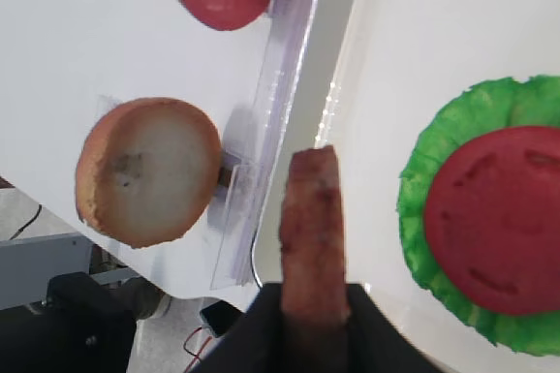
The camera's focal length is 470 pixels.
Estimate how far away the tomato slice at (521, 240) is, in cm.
20.1
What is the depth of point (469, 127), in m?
0.22
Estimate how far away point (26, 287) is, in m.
1.03
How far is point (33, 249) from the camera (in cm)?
101.3
